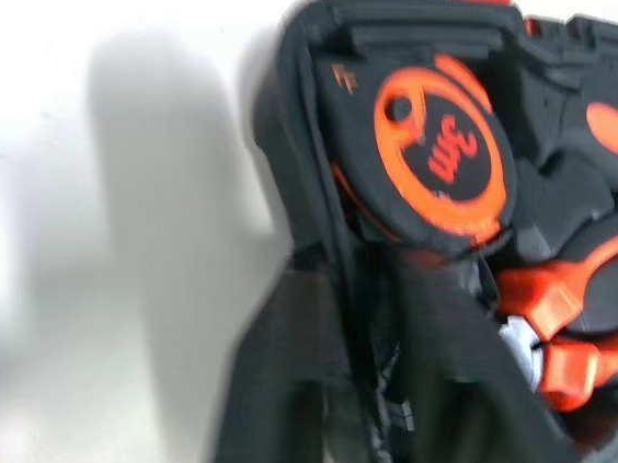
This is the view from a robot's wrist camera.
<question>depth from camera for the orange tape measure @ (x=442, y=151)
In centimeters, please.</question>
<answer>10.4 cm</answer>
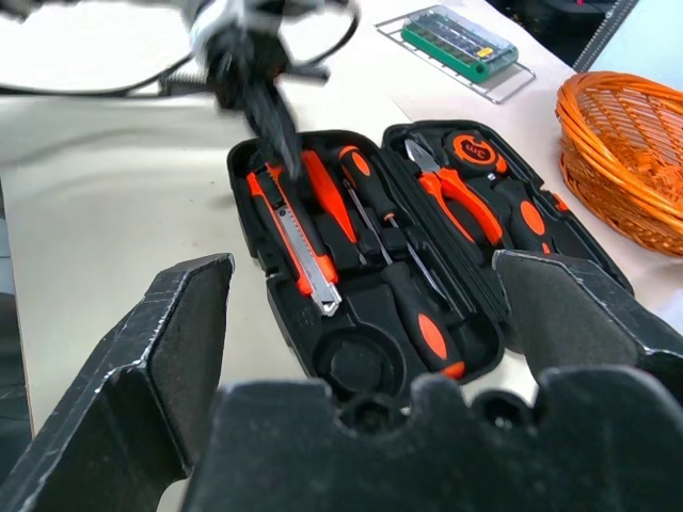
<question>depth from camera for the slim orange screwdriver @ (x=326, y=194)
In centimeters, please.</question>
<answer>33.5 cm</answer>
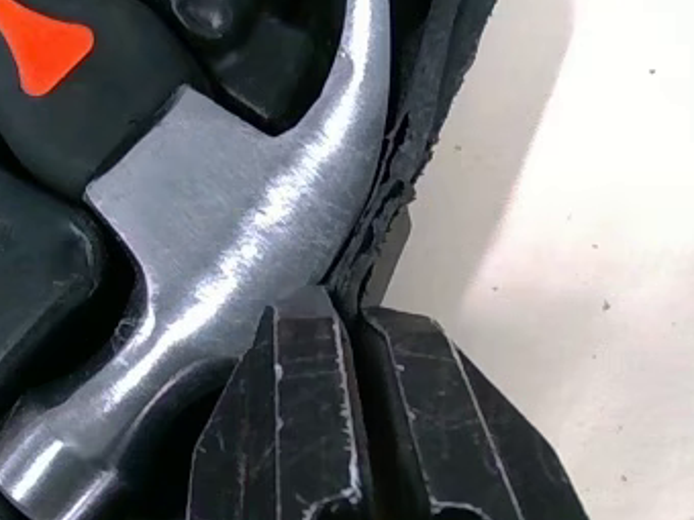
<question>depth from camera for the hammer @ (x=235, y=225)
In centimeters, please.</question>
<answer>11.7 cm</answer>
